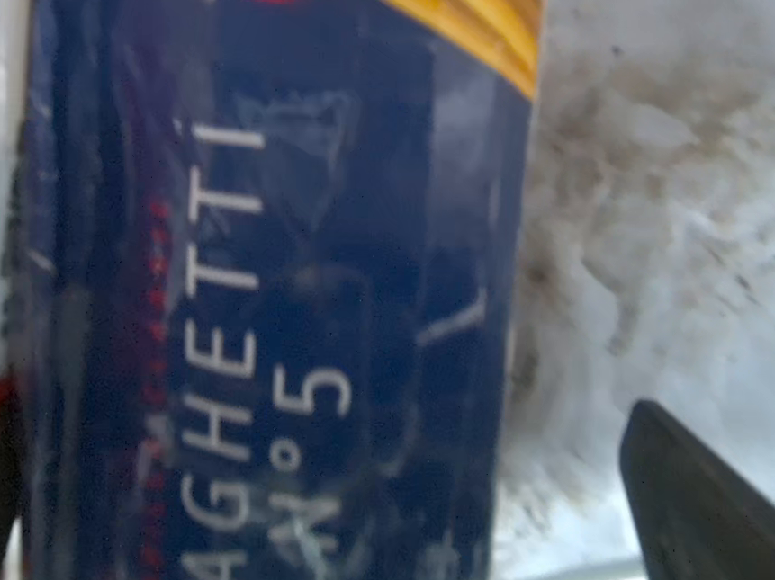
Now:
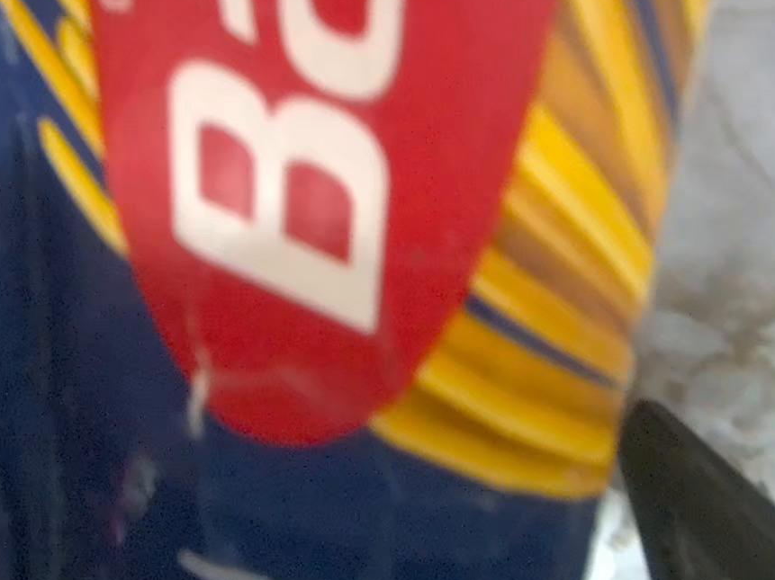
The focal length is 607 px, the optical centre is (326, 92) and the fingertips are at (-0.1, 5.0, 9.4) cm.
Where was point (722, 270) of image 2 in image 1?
[683, 63]
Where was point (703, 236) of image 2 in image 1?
[664, 30]
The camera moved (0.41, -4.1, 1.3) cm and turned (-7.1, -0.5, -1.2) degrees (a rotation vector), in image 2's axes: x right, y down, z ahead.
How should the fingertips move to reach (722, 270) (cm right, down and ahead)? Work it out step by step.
In image 1: (683, 63)
Lens distortion: small
Without the rotation = (683, 63) rotated by (7.1, 0.5, 1.2) degrees = (696, -6)
Shift in y = -6 - 270 = -276 px
Pixels from centre = -6 - 92 = -98 px
Depth = (focal length × move down - pixels from centre × move ahead) / shift = (607 × (-4.1) - (-98) × 1.3) / (-276) = (-2488.7 - (-127.4)) / (-276) = -2361.3 / (-276) = 8.6 cm
Right of the camera = (x - centre x) × depth / focal length = (722 - 326) × 8.6 / 607 = 5.6 cm
Down from the camera = (y - centre y) × depth / focal length = (270 - 92) × 8.6 / 607 = 2.5 cm
From the fingertips = (right, down, depth) - fingertips = (5.6, 2.5, 8.6) - (-0.1, 5.0, 9.4) = (5.7, -2.5, -0.8) cm
Between the fingers? no
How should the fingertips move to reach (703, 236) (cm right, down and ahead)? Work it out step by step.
In image 1: (664, 30)
Lens distortion: small
Without the rotation = (664, 30) rotated by (7.1, 0.5, 1.2) degrees = (680, -40)
Shift in y = -40 - 236 = -276 px
Pixels from centre = -40 - 92 = -132 px
Depth = (focal length × move down - pixels from centre × move ahead) / shift = (607 × (-4.1) - (-132) × 1.3) / (-276) = (-2488.7 - (-171.6)) / (-276) = -2317.1 / (-276) = 8.4 cm
Right of the camera = (x - centre x) × depth / focal length = (703 - 326) × 8.4 / 607 = 5.2 cm
Down from the camera = (y - centre y) × depth / focal length = (236 - 92) × 8.4 / 607 = 2.0 cm
From the fingertips = (right, down, depth) - fingertips = (5.2, 2.0, 8.4) - (-0.1, 5.0, 9.4) = (5.3, -3.0, -1.0) cm
Between the fingers? no
